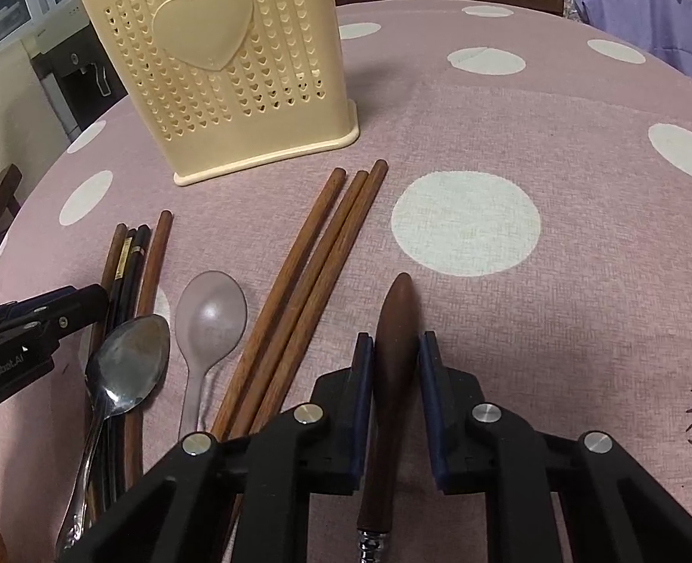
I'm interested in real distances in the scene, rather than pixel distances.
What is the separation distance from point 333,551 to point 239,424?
55mm

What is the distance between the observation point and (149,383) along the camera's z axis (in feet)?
0.461

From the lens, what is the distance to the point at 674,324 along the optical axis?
0.106 m

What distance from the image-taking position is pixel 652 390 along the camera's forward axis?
0.315 feet

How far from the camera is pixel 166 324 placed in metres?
0.164

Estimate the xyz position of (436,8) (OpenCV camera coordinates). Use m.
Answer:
(0.112, -0.372, 0.387)

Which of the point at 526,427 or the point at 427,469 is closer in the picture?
the point at 526,427

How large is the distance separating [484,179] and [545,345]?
0.095 metres

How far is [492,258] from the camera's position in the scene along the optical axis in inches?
5.78

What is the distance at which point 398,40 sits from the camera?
0.319 m

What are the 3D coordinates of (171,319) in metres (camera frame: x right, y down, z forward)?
(-0.086, 0.020, 0.166)

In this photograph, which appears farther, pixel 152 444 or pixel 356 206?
pixel 356 206

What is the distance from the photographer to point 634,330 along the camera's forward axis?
0.365ft

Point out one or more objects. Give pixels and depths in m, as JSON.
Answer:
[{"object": "wooden-handled spoon", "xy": [393, 343], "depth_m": 0.123}]

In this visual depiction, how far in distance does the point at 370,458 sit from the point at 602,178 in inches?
7.13

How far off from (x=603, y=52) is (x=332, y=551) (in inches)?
17.83

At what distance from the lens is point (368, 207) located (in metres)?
0.177

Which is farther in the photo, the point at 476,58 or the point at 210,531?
the point at 476,58
